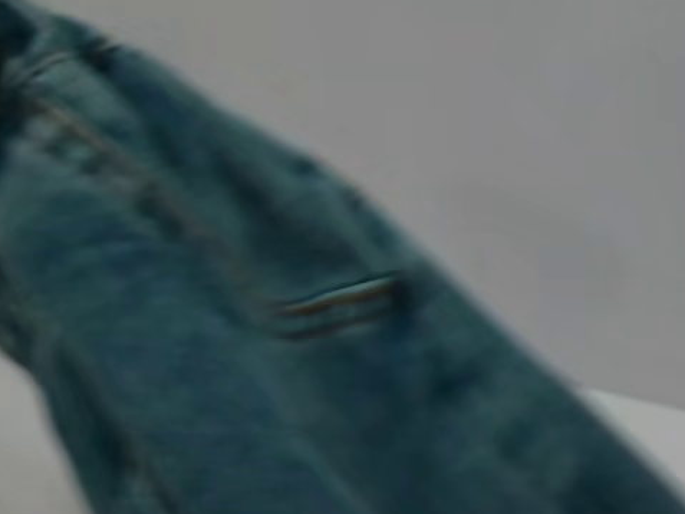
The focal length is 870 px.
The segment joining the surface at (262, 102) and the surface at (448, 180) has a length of 0.135 metres.
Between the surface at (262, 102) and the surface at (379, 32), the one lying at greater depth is the surface at (262, 102).
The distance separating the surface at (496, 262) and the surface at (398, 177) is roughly 0.070 metres.
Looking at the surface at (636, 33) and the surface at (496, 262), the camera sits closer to the surface at (636, 33).
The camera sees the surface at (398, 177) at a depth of 0.478 metres.
